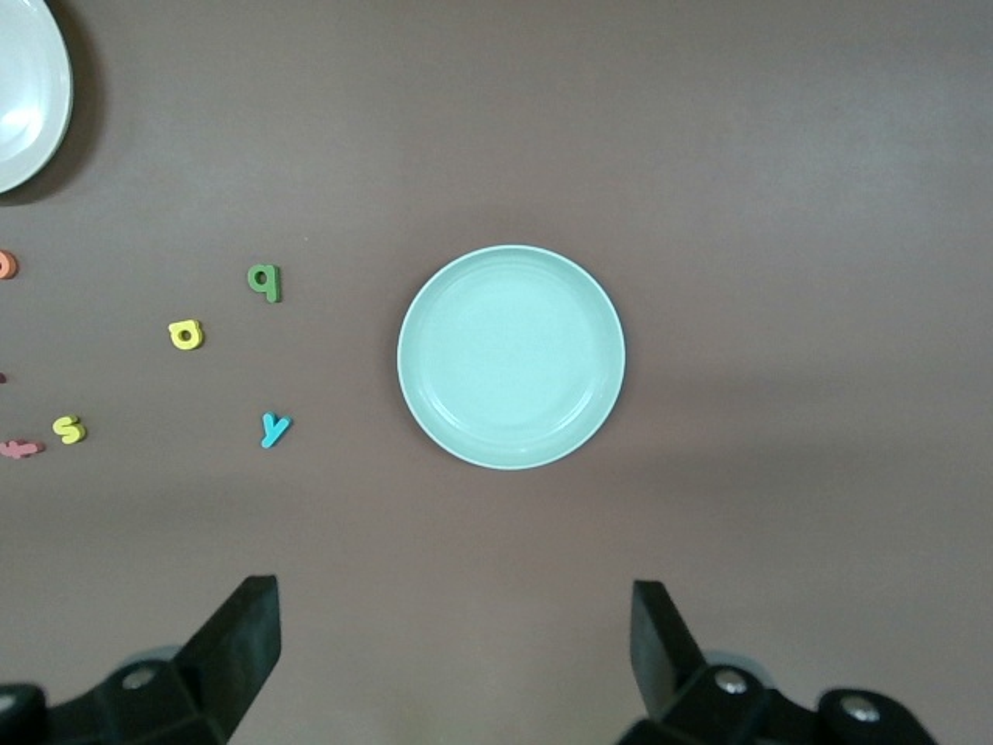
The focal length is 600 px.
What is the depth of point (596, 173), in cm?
52.0
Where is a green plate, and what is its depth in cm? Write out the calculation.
Pixel: (511, 356)
Edges: (397, 357), (626, 357)
Span in the image = 626 - 397 = 229 px
Real span: about 19.9 cm
Distance from the camera = focal length * real span / span in the image = 600 * 19.9 / 229 = 52.1 cm
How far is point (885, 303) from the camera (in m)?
0.550
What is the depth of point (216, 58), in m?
0.493
